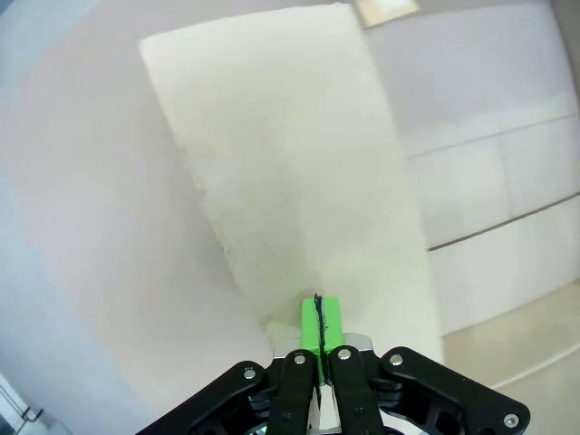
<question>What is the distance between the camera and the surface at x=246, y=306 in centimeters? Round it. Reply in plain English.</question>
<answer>Looks like 36 centimetres.</answer>
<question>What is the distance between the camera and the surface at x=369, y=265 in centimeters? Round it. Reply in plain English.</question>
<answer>Looks like 19 centimetres.</answer>
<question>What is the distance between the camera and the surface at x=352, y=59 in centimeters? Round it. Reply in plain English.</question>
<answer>Looks like 17 centimetres.</answer>
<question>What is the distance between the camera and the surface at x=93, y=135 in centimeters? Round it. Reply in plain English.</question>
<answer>Looks like 32 centimetres.</answer>
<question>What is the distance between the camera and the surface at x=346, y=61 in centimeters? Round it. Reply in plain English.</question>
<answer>Looks like 17 centimetres.</answer>
